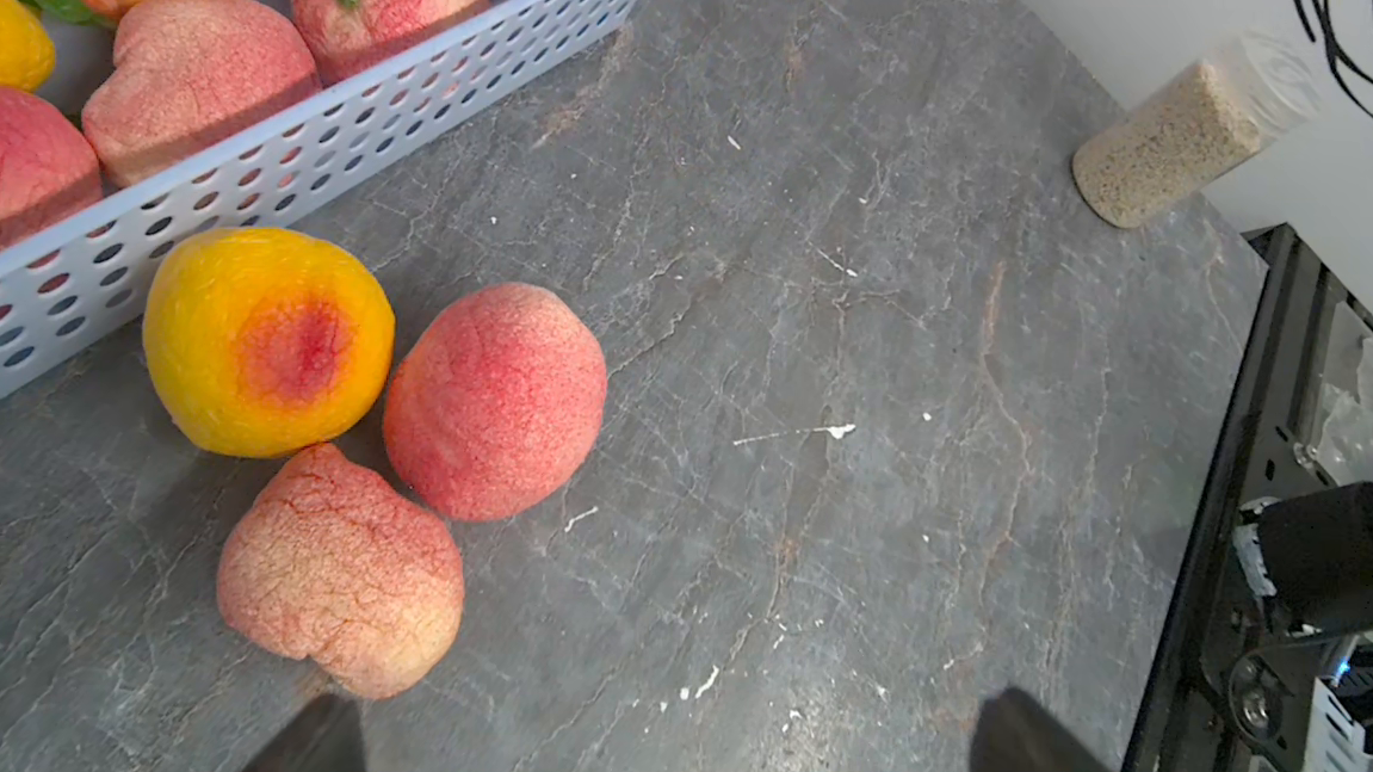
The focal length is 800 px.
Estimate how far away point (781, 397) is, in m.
0.371
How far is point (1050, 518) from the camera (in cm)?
40.9
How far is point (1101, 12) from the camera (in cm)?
65.2
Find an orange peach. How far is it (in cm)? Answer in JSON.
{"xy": [342, 570], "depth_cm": 21.4}
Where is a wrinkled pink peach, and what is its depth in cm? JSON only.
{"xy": [215, 63], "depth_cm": 25.0}
